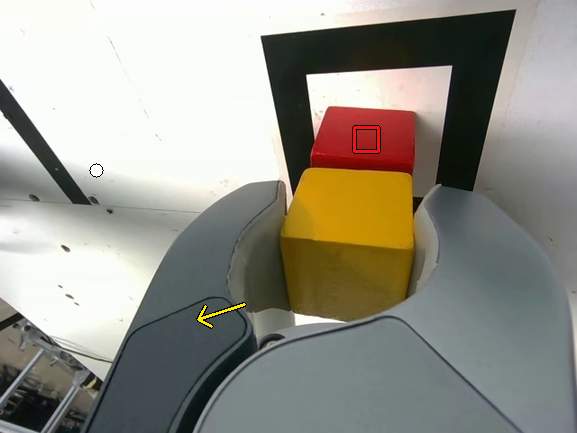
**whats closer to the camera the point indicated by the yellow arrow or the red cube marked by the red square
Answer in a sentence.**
It looks like the point indicated by the yellow arrow is nearer.

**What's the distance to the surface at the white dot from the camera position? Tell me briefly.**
24.6 cm.

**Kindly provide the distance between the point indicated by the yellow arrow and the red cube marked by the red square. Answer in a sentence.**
The distance is about 10.2 cm.

